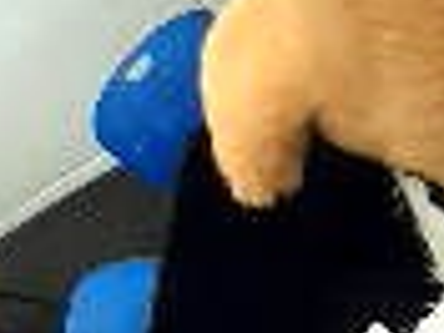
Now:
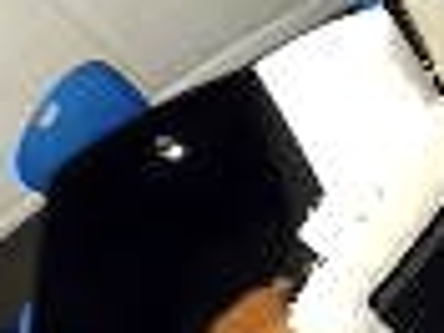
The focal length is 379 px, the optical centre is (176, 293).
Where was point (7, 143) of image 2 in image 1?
[78, 101]
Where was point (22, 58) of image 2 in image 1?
[107, 7]
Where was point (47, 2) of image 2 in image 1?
out of view
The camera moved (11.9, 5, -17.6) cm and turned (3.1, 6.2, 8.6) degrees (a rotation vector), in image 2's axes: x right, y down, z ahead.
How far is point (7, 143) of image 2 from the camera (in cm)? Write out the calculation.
Same point in image 1: (78, 101)
Lens distortion: too large to triangulate
Depth ~ 198.2 cm
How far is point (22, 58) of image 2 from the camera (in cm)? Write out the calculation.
Same point in image 1: (107, 7)
Lens distortion: too large to triangulate
Depth ~ 154.7 cm
